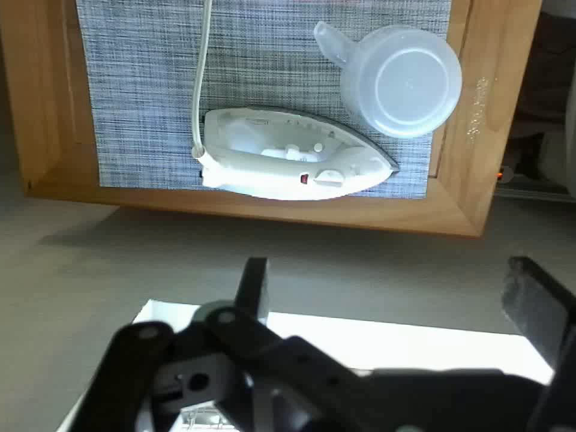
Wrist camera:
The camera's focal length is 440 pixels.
viewer distance to the spot at pixel [269, 24]: 53.7 cm
viewer distance to the spot at pixel [215, 212]: 62.5 cm
viewer distance to the spot at pixel [372, 245]: 71.0 cm
viewer distance to the spot at pixel [560, 93]: 90.8 cm
viewer distance to the spot at pixel [489, 383]: 9.2 cm
viewer distance to the spot at pixel [2, 27]: 55.6 cm
range to the spot at pixel [465, 91]: 54.9 cm
range the spot at pixel [269, 24] to the spot at pixel [372, 245]: 36.7 cm
